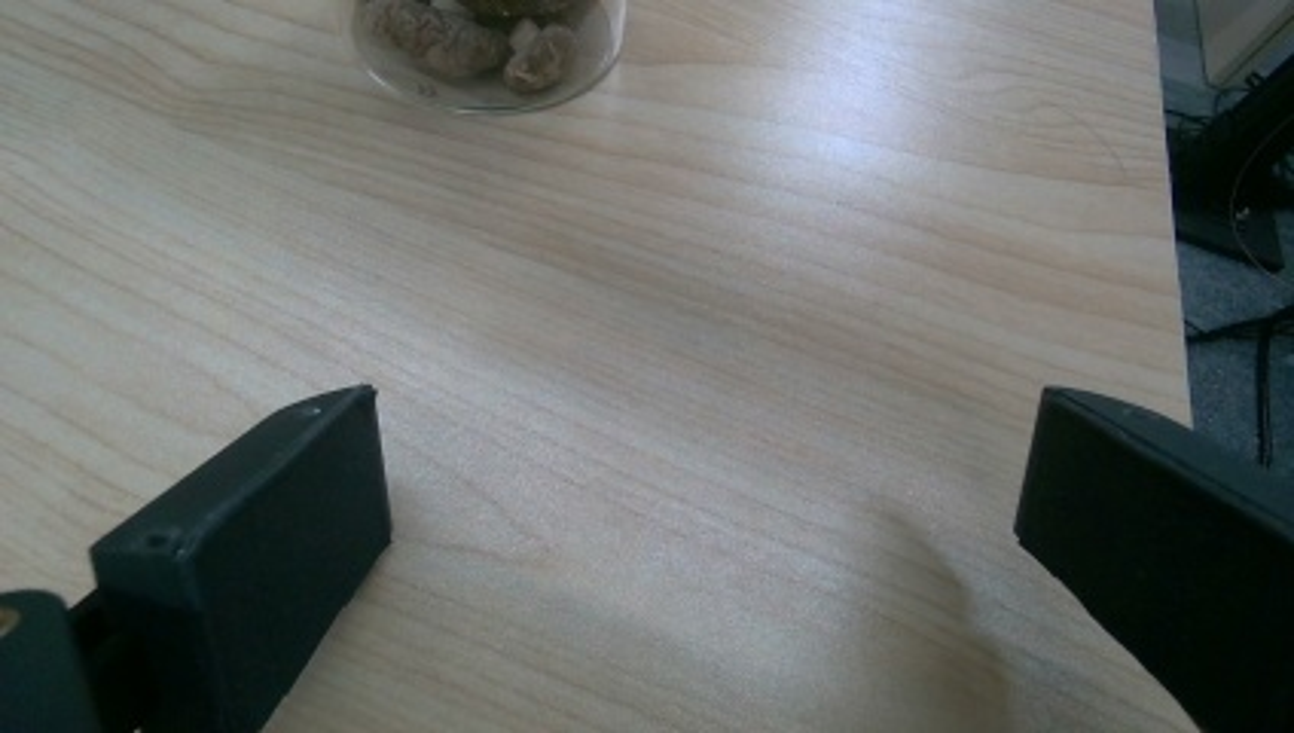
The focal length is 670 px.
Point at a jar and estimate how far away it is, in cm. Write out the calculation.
Location: (468, 53)
Edges: (361, 56), (614, 56)
Size in pixels = 614 − 361 = 253 px
Actual size ≈ 5.4 cm
Depth = focal length × actual size / size in pixels = 670 × 5.4 / 253 = 14.3 cm
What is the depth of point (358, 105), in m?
0.138
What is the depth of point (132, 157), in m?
0.124
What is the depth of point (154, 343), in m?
0.106
